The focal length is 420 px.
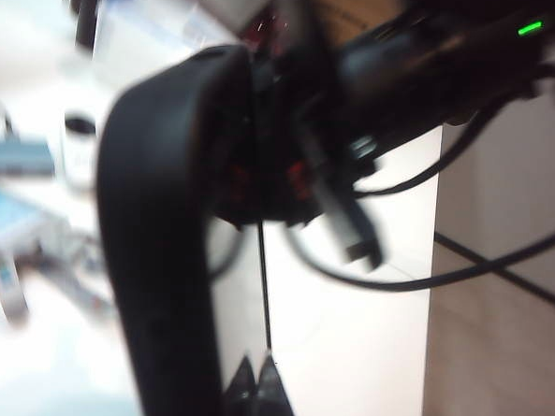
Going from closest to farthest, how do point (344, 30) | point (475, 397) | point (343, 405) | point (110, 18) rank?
point (343, 405) → point (110, 18) → point (344, 30) → point (475, 397)

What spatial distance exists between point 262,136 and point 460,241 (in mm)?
2306

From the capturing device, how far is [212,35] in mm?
614

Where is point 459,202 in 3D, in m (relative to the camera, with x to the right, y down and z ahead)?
(0.930, -0.029, 2.171)

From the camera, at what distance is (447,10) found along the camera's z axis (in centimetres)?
18.8

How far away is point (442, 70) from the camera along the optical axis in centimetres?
18.8

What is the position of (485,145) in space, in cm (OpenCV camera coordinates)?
(98.1, -29.7, 200.1)

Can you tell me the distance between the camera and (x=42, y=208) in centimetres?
38.8

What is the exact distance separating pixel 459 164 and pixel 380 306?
5.914ft

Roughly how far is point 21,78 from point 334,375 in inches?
20.78

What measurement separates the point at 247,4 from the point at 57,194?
35.0cm

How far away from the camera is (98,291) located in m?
0.366

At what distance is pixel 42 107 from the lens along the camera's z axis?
529 mm

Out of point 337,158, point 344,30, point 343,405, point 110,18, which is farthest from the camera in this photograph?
point 344,30

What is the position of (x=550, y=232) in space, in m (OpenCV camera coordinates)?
(1.323, 0.118, 2.051)

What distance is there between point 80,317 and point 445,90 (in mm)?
311

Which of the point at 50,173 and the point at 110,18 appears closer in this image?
the point at 50,173

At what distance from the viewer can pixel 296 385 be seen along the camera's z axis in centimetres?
36.9

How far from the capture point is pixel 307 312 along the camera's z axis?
1.449 feet

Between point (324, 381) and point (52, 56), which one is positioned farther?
point (52, 56)

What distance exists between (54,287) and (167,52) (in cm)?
35.4

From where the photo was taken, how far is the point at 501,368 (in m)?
1.678
